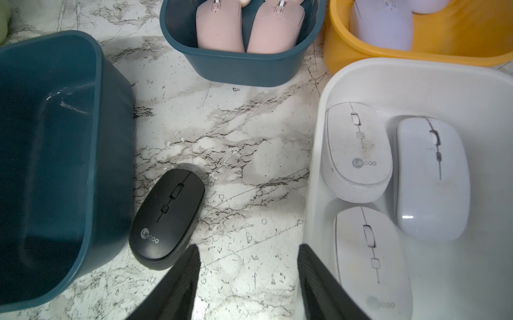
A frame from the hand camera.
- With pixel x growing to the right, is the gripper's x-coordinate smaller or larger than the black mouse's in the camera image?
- larger
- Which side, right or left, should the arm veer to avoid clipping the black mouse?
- right
